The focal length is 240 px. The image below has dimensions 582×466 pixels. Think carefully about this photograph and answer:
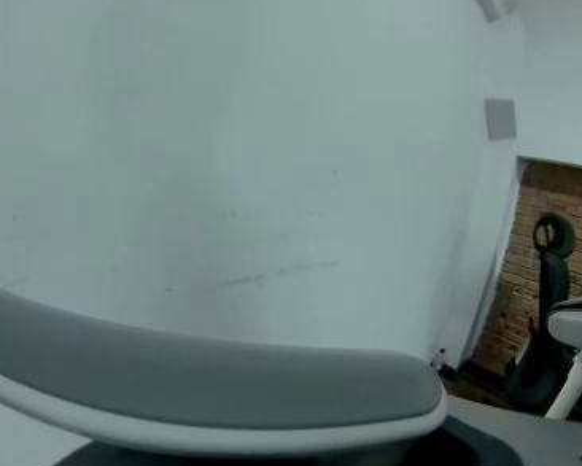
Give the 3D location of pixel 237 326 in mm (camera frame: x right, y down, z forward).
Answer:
(-102, 169, 424)

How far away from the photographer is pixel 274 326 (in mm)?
469

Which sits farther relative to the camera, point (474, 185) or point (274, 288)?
point (474, 185)

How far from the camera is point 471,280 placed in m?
1.036

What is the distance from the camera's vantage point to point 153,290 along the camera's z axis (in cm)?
33.7

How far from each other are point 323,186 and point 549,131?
47.92 inches

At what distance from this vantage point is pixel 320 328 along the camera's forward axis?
54.4 centimetres

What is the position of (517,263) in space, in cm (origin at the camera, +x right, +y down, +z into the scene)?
(126.9, 13.1, 97.6)

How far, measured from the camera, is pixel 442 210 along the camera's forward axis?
0.797 meters

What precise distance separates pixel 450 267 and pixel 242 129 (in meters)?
1.080

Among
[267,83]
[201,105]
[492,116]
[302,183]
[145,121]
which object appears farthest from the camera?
[492,116]

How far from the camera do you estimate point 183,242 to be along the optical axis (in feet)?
1.159

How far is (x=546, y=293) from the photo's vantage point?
53.0 centimetres

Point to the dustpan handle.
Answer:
[185, 382]

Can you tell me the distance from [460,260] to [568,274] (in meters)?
0.571

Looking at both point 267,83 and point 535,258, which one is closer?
point 267,83

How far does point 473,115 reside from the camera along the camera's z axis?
0.807 m

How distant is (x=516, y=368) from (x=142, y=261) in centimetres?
127.4
